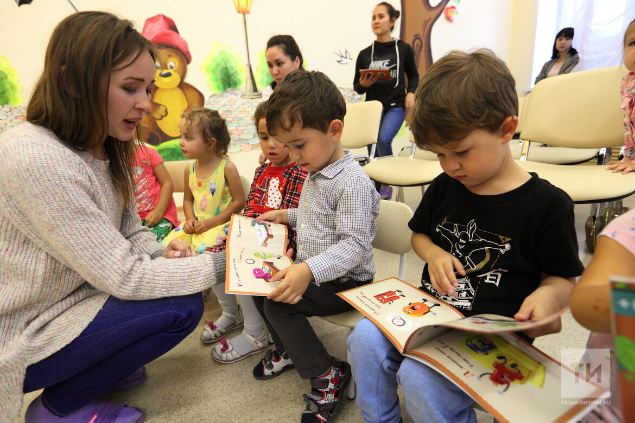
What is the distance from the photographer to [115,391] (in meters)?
1.23

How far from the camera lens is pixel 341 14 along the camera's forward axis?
3.24 m

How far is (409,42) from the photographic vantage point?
3.74 m

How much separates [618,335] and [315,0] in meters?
3.42

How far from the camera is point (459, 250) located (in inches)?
32.5

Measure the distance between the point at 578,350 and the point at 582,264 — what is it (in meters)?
0.74

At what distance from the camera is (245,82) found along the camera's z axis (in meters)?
2.95

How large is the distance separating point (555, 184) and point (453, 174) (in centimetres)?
85

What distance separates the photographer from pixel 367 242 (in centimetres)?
96

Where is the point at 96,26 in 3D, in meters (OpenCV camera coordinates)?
(-0.51, -0.43, 0.82)

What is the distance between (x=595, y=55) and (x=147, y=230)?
4.74m

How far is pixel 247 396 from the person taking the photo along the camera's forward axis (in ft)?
3.81

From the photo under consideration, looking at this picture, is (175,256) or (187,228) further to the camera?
(187,228)

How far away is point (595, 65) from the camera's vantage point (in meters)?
3.79

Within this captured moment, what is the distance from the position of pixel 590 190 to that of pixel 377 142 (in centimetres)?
161

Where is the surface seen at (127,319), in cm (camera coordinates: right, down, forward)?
(-49, 28, 92)

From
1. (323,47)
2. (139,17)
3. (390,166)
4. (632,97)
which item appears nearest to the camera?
(632,97)

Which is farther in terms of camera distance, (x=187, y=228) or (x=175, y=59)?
(x=175, y=59)

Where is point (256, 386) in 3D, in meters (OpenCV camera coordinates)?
(-0.21, 0.60, 1.20)

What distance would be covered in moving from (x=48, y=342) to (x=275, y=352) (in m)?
0.67

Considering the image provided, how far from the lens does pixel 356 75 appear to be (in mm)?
2713

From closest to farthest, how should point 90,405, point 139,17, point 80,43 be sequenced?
point 80,43 < point 90,405 < point 139,17

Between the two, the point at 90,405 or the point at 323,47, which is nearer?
the point at 90,405
